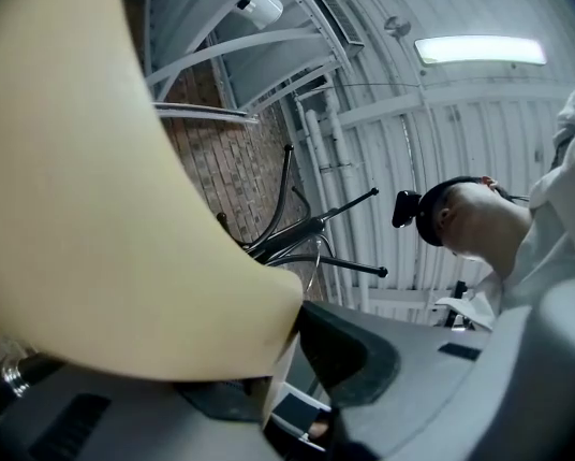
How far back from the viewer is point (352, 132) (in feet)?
4.473

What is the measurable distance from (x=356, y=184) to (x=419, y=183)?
606 millimetres

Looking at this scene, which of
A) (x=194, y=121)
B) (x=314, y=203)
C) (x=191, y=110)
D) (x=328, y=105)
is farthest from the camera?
(x=314, y=203)

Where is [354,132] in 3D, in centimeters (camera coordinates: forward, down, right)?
(135.3, -93.4, 65.8)

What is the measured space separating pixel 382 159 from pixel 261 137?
1126mm

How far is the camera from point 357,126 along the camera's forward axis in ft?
4.291

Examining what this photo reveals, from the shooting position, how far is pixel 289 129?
1331mm

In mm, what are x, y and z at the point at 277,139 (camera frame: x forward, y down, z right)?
(1181, -731, -77)

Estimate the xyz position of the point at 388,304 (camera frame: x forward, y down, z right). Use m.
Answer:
(1.615, 0.852, 1.153)

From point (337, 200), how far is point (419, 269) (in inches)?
48.07

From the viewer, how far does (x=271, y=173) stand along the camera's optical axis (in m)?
1.106

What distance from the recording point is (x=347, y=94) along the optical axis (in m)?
1.217

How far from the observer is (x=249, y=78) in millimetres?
624

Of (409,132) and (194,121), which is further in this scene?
(409,132)

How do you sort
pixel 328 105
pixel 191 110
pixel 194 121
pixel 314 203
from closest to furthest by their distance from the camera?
1. pixel 191 110
2. pixel 194 121
3. pixel 328 105
4. pixel 314 203

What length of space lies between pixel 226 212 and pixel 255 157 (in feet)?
1.436

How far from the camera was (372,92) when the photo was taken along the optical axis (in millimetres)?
1107

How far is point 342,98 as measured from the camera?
1.256 meters

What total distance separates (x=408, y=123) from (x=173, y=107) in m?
1.707

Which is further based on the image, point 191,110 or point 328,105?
point 328,105

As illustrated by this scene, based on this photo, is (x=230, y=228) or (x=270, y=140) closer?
(x=230, y=228)

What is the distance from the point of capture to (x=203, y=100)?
0.649 meters

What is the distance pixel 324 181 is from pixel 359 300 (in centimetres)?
136.5
